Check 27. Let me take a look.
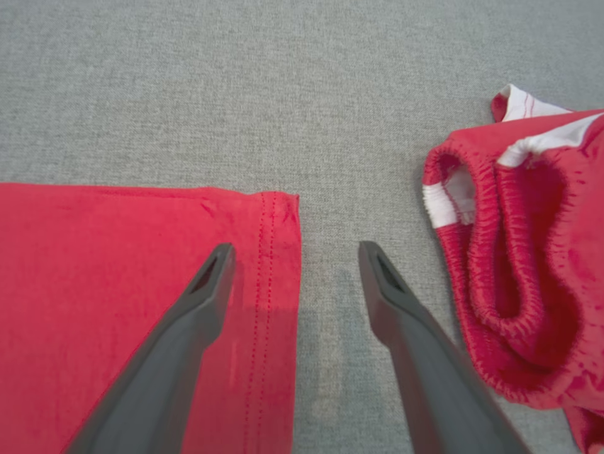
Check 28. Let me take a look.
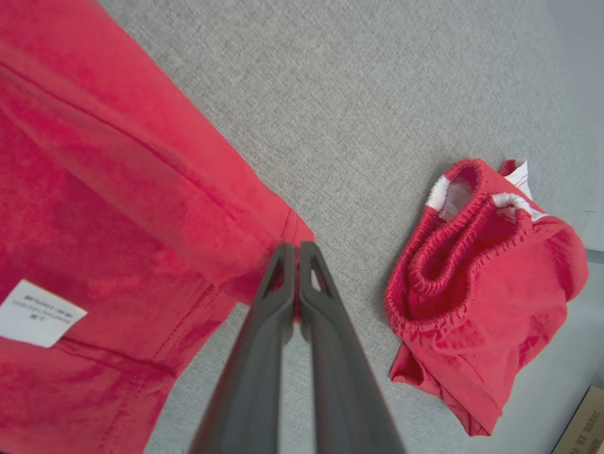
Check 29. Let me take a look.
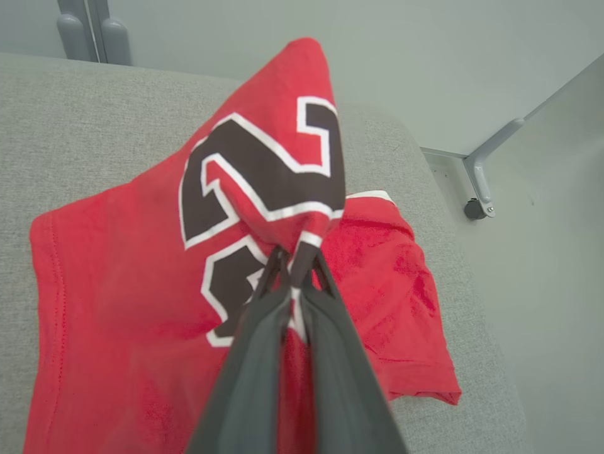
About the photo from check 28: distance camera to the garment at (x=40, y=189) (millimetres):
109
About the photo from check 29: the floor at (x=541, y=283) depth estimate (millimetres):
971
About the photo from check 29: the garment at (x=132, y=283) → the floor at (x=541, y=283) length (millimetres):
1167
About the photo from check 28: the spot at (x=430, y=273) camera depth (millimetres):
201
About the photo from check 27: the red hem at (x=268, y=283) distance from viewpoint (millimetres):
129
